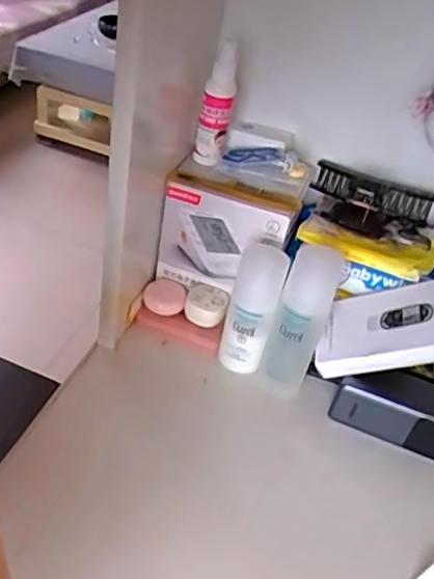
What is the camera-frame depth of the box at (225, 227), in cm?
65.3
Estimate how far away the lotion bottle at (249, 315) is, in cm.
61.2
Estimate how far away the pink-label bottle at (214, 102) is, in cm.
61.9
